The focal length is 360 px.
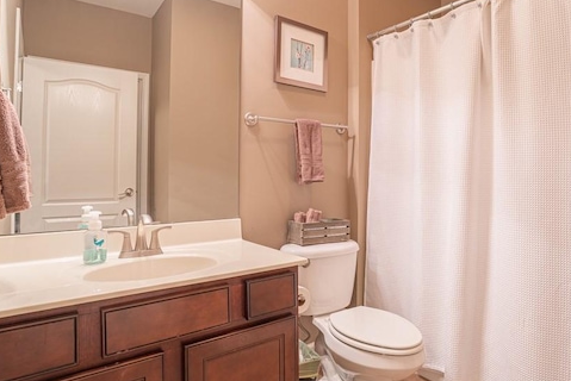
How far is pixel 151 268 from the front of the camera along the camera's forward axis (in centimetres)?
138

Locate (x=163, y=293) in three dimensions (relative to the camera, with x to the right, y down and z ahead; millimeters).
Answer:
(-336, 286, 1071)

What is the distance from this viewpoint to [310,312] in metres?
1.80

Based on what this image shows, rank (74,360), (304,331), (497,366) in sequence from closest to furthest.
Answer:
(74,360) → (497,366) → (304,331)

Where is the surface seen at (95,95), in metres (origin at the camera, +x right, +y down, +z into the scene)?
(-0.72, -0.37, 1.45)

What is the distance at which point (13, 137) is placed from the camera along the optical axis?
98 centimetres

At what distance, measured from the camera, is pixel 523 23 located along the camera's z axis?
4.75ft

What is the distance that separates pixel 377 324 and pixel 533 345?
0.64 meters

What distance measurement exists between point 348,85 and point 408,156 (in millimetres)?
587

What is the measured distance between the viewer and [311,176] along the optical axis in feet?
6.18

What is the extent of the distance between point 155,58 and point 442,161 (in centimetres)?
142

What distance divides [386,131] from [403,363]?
1.20 meters

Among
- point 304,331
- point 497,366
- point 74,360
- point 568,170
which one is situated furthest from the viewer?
point 304,331

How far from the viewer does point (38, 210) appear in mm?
1374

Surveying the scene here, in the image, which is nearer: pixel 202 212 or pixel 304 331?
pixel 202 212

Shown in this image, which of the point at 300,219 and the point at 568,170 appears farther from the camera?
the point at 300,219

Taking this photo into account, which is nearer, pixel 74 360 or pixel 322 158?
pixel 74 360

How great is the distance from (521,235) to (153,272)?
4.88 feet

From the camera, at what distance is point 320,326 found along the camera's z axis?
67.6 inches

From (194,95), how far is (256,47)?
430mm

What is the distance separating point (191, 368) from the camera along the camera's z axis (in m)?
1.11

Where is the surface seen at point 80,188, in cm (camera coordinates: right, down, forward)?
(-76, -1, 144)

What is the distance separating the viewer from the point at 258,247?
5.15 feet
